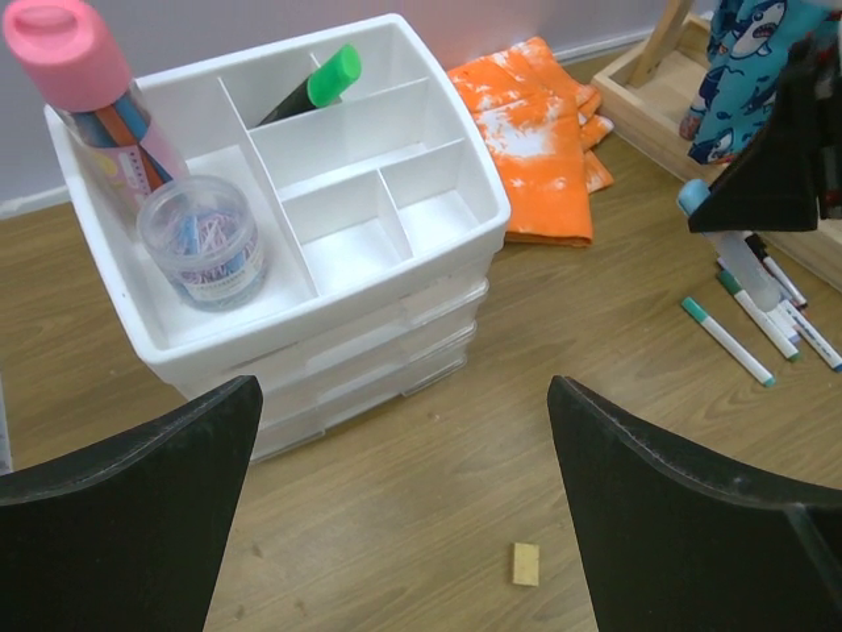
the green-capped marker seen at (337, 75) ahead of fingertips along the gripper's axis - 8.7 inches
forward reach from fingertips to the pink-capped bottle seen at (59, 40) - 6.4 inches
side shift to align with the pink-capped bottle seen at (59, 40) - left by 6.2 inches
